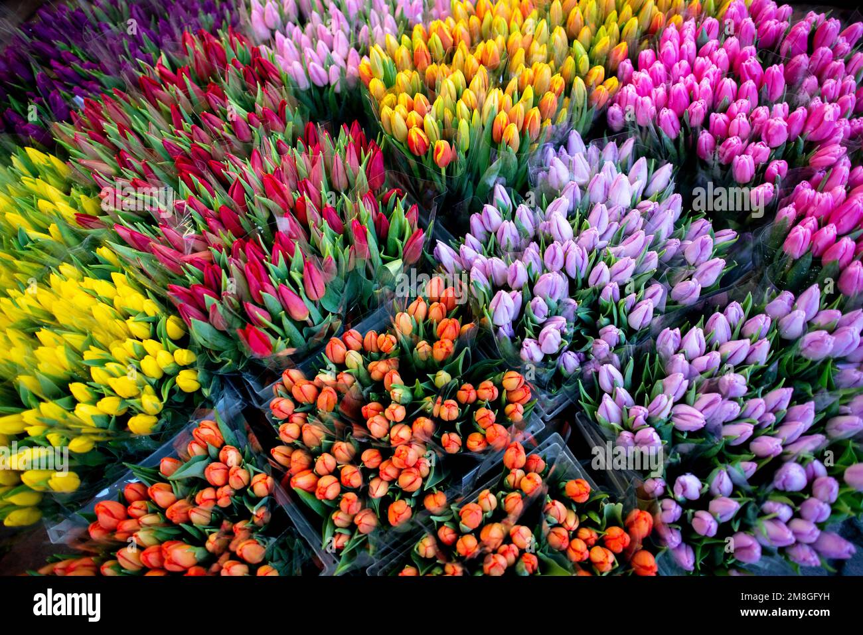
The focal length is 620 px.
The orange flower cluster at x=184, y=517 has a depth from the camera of 70.2 cm.
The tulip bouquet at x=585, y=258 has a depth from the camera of 75.8 cm.
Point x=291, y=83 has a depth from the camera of 100.6 cm.
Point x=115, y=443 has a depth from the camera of 76.1 cm.
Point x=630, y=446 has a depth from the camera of 69.5 cm.
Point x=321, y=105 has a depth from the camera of 104.3 cm.
